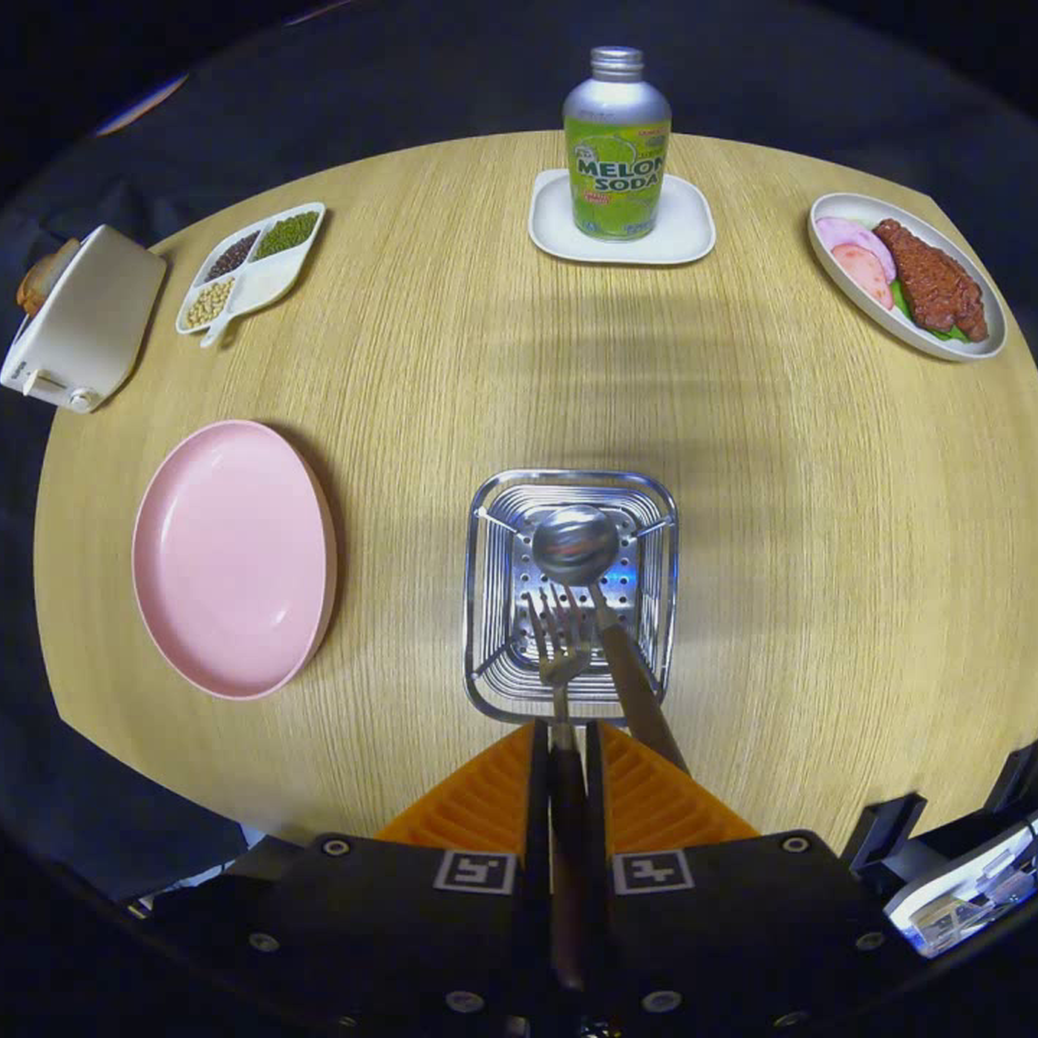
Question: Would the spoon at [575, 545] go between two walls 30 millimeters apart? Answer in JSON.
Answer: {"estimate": false}

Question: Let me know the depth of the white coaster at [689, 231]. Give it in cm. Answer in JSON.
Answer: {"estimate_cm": 27.1}

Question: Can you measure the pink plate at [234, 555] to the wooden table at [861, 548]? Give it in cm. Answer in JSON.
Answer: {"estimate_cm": 41.8}

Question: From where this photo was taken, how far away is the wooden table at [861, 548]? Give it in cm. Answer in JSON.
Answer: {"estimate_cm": 25.4}

